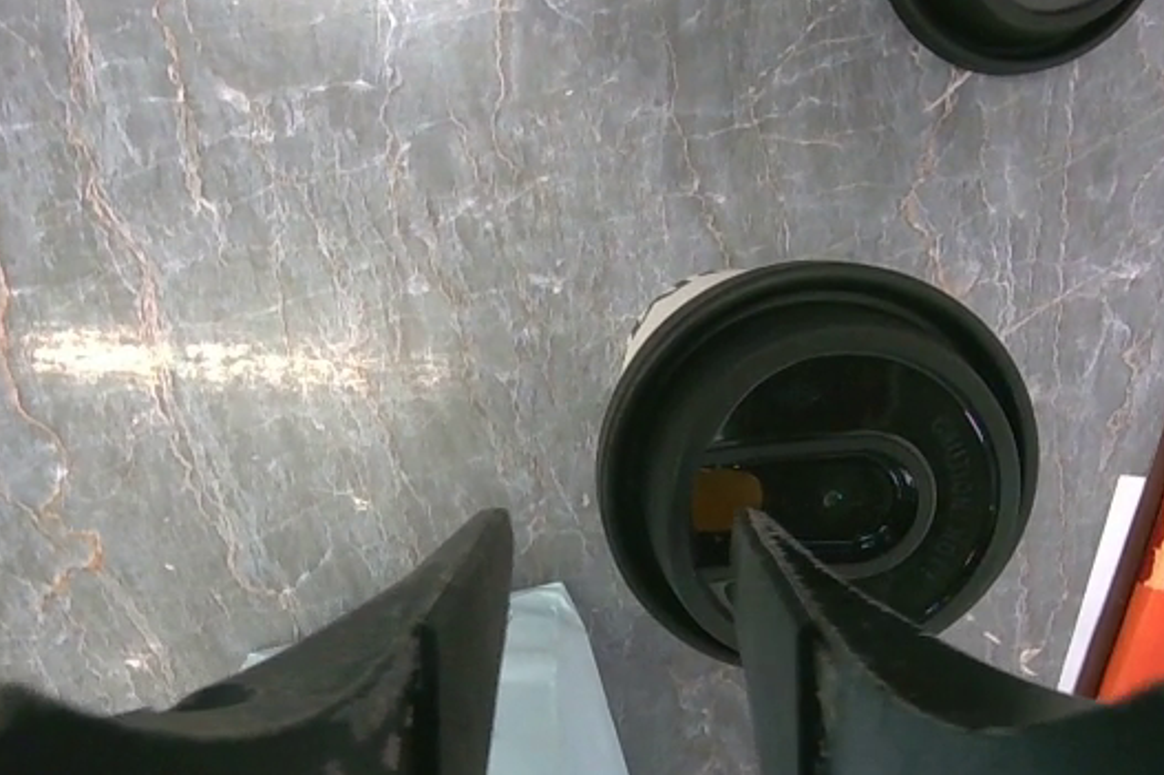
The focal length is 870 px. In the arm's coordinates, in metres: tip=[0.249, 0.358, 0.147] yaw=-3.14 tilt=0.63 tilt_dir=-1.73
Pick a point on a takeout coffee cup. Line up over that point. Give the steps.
Takeout coffee cup: at (824, 460)
Where the gripper would land: (608, 497)
Gap right in the picture ≈ 0.041 m
Gap up in the picture ≈ 0.008 m
Picture right, in the arm's axes = (cos(yaw), sin(yaw)) = (cos(-3.14), sin(-3.14)) = (-1.000, -0.002)
Picture up, in the arm's axes = (-sin(yaw), cos(yaw)) = (0.002, -1.000)
Move = gap right × picture right + gap up × picture up = 0.041 × (-1.000, -0.002) + 0.008 × (0.002, -1.000) = (-0.041, -0.008) m
Goal = tip + move = (0.249, 0.358) + (-0.041, -0.008) = (0.208, 0.350) m
Distance to move = √((-0.041)² + (-0.008)²) = 0.042 m
Lined up before the move (within 0.02 m)? 0.042 ≥ 0.02, so no
